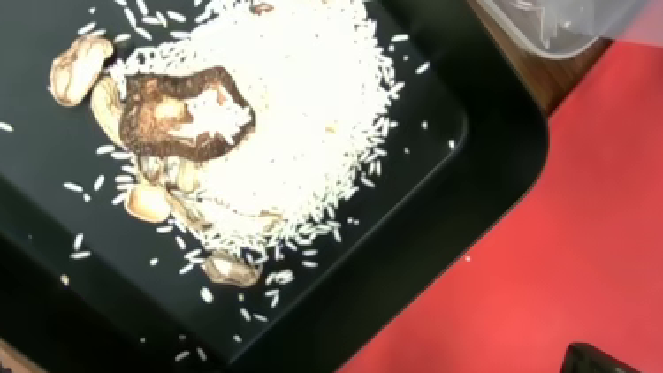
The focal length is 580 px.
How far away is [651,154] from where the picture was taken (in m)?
0.277

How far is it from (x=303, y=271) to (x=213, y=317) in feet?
0.139

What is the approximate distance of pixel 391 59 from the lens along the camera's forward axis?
22.8 centimetres

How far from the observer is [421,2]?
0.678 ft

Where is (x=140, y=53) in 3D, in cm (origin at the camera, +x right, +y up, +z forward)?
(-6.9, 4.8, 20.0)

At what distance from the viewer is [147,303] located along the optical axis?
229 mm

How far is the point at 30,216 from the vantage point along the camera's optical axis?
206mm

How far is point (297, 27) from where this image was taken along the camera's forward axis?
211 mm

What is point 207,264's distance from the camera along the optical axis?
0.752 feet

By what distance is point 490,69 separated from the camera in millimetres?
210

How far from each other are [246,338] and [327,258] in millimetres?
49

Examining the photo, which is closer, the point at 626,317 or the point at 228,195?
the point at 228,195

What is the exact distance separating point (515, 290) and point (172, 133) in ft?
0.585

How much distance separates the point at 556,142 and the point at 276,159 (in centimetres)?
12.7

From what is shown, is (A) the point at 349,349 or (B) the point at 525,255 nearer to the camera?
(A) the point at 349,349

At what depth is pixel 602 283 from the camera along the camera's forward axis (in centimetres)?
29.2

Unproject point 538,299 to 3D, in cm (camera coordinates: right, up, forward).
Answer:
(9.8, -5.4, 28.4)

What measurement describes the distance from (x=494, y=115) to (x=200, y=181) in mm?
117

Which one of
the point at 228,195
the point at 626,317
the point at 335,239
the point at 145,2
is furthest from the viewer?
the point at 626,317

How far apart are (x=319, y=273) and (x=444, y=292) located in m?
0.061

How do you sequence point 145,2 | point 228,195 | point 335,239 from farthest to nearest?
point 335,239 > point 228,195 > point 145,2

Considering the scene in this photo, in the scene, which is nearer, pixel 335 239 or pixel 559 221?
pixel 335 239

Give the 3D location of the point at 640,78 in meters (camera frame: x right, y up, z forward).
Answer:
(0.136, 0.048, 0.263)
